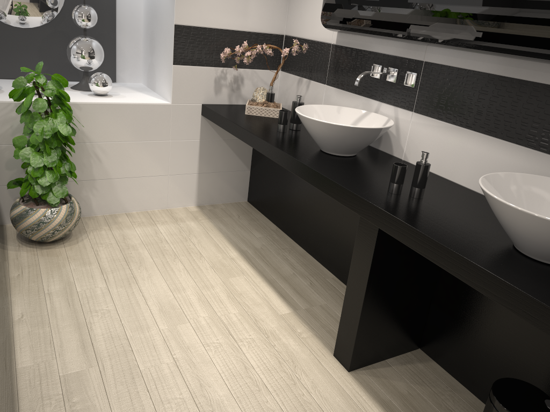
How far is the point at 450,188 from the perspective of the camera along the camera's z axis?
2341 millimetres

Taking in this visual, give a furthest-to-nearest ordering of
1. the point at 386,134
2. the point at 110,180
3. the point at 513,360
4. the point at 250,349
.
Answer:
the point at 110,180, the point at 386,134, the point at 250,349, the point at 513,360

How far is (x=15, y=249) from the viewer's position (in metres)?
2.96

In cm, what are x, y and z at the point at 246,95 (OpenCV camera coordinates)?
(-23, -76, 378)

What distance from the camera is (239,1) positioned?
11.4 ft

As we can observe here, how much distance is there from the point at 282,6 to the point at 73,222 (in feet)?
7.20

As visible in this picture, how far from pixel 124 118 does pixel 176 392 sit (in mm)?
2038

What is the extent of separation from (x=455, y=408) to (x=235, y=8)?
2898mm

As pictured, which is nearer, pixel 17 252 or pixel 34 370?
pixel 34 370

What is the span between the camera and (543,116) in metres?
2.02

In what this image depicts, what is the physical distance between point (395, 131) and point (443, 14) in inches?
31.1

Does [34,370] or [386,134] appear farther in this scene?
[386,134]

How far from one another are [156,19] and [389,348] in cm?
288

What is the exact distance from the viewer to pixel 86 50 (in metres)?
3.46

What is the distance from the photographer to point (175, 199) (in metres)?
3.81

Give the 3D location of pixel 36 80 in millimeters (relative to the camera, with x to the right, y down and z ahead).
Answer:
(-1417, -651, 2825)

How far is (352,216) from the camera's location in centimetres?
290

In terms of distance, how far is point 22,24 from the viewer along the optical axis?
141 inches

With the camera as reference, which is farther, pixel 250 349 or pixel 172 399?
pixel 250 349

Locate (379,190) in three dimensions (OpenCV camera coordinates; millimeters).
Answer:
(480, 2, 2186)

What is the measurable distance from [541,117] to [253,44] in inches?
88.1

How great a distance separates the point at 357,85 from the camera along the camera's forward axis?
104 inches

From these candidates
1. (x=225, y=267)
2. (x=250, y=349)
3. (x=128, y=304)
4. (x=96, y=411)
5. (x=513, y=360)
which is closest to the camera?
(x=96, y=411)
